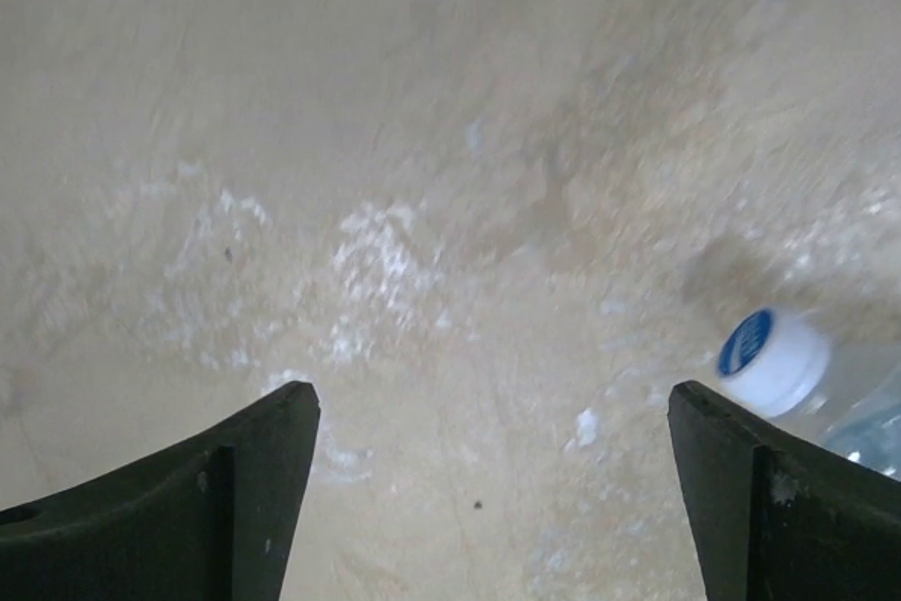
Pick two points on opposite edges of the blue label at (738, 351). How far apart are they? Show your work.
Real size: about 2.4 cm
Edges: (721, 375), (769, 311)
Size in pixels = sqrt((769 - 721)^2 + (375 - 311)^2) = 80 px
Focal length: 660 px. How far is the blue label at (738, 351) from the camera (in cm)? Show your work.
Depth = focal length * real size / size in pixels = 660 * 2.4 / 80 = 19.8 cm
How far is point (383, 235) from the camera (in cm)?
23.8
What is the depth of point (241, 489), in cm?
10.6
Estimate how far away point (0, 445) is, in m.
0.313
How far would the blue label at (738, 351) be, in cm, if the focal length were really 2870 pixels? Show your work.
Depth = focal length * real size / size in pixels = 2870 * 2.4 / 80 = 86.1 cm
